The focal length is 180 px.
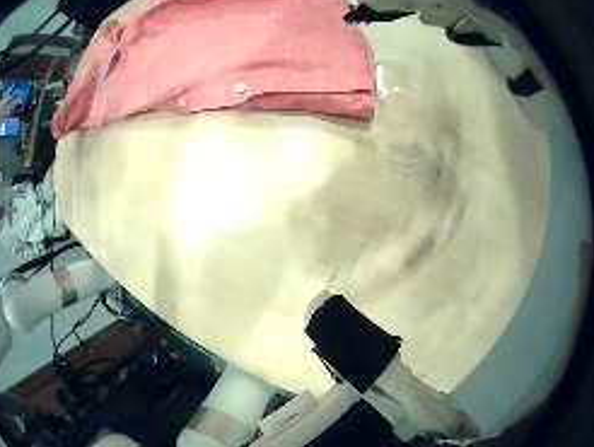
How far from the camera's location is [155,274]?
224 mm

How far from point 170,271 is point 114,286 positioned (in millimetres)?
310

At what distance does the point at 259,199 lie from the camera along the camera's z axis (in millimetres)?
182

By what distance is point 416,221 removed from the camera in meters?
0.16

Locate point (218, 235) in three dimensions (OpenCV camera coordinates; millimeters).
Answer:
(-89, 13, 196)

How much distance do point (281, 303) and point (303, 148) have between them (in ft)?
0.55

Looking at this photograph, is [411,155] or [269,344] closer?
[411,155]

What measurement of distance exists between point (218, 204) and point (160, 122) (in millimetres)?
149

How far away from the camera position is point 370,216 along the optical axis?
0.17m

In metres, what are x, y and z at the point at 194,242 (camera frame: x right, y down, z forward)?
(-0.127, 0.024, 0.203)

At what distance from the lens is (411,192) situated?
16.1cm

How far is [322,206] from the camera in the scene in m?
0.17

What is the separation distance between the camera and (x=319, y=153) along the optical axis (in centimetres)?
16.7

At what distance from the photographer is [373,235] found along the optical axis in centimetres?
17.2

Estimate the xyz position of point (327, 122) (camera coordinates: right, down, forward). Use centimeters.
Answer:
(3.1, -9.4, 16.1)

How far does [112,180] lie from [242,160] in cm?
26.3

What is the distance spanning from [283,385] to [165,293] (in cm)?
24.2

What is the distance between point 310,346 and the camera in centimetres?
20.3

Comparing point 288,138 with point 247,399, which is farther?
point 247,399

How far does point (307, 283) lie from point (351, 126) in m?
0.16
